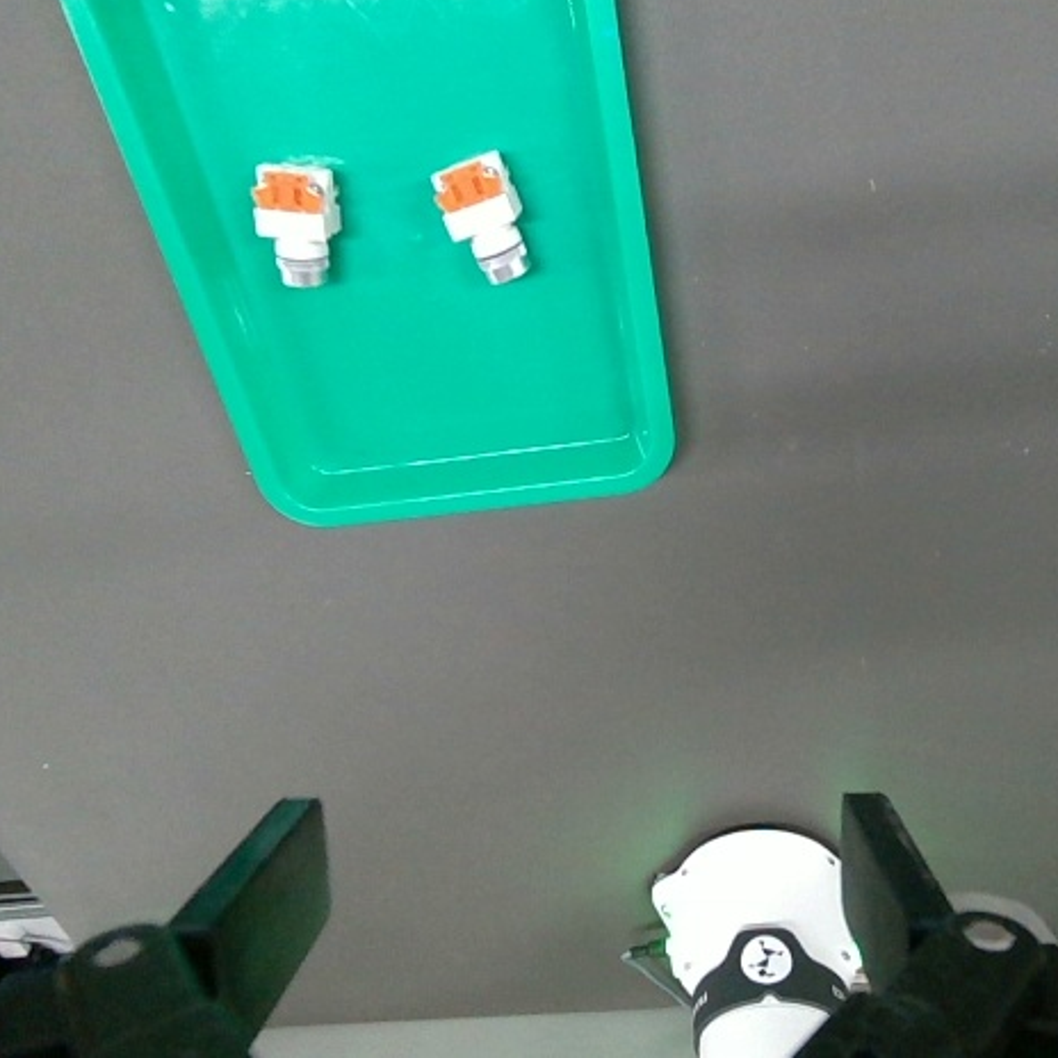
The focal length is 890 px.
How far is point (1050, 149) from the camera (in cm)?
46.7
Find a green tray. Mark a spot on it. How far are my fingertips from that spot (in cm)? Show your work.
Where the fingertips would meet: pixel (587, 854), depth ~ 16.4 cm
Green tray: pixel (400, 391), depth ~ 54.9 cm
Ahead = object depth - fingertip depth = 54.9 - 16.4 = 38.5 cm
Right of the fingertips ~ -14.1 cm
Down from the fingertips ~ -14.3 cm
Total distance = sqrt(ahead**2 + right**2 + down**2) = sqrt(38.5**2 + (-14.1)**2 + (-14.3)**2) = 43.4 cm
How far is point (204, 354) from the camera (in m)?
0.510
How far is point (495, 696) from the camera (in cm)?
67.4
